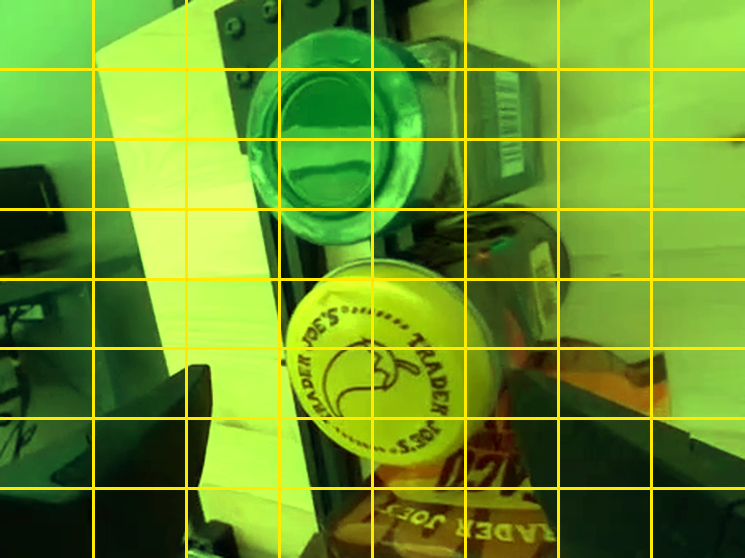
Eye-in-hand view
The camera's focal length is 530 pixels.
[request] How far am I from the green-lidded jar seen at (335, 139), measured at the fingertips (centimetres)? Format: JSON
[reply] {"estimate_cm": 5.2}
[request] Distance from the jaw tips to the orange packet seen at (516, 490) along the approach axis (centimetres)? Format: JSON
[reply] {"estimate_cm": 1.4}
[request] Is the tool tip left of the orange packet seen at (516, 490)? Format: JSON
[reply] {"estimate": true}
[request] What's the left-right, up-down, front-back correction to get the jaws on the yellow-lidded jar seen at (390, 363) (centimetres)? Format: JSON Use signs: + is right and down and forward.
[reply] {"right_cm": 0.9, "down_cm": -0.4, "forward_cm": 0.4}
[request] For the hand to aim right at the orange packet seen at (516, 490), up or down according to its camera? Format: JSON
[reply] {"estimate": "down"}
